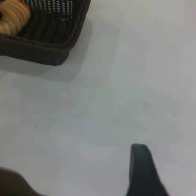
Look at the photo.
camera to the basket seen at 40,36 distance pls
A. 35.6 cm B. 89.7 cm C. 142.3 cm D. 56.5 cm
D.
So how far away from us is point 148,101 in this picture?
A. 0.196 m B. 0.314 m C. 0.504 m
C.
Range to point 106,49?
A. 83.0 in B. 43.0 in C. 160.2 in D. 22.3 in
D.
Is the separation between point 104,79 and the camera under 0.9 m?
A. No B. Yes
B.
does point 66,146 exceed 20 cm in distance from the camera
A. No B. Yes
B.
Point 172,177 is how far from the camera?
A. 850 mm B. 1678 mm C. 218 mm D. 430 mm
D.
